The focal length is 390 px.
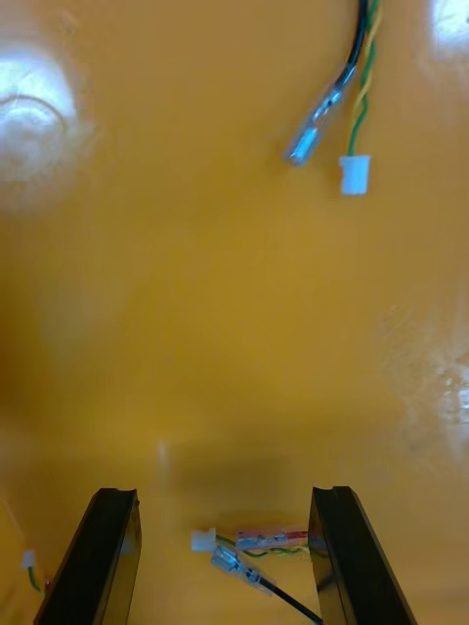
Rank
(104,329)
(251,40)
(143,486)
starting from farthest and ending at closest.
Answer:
(143,486) → (104,329) → (251,40)

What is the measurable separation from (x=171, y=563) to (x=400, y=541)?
0.081 m

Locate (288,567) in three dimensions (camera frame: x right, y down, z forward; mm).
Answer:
(23, 92, 137)

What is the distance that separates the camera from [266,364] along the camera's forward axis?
0.108 m

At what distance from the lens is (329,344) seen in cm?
10.5

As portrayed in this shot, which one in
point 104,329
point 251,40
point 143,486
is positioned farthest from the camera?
point 143,486

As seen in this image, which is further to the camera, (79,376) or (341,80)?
(79,376)

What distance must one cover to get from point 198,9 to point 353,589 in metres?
0.118

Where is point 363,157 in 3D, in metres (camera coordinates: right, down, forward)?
(0.031, -0.035, 0.087)

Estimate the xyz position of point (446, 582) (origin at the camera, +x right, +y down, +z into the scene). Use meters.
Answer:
(0.079, 0.098, 0.138)

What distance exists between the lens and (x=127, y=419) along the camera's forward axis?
11.5cm

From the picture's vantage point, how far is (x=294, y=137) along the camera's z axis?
0.086 m

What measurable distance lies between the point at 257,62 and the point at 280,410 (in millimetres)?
88

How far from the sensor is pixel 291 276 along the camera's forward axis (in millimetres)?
98

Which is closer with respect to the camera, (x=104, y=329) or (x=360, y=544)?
(x=360, y=544)

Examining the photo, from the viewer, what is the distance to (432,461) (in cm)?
11.9

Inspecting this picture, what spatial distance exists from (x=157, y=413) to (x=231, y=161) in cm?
7.3

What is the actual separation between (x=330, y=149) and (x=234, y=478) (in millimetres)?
99

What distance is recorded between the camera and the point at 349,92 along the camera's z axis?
83mm

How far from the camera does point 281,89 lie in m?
0.083

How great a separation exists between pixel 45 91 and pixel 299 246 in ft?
0.221

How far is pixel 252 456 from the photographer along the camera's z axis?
0.119m

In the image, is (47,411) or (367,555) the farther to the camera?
(47,411)
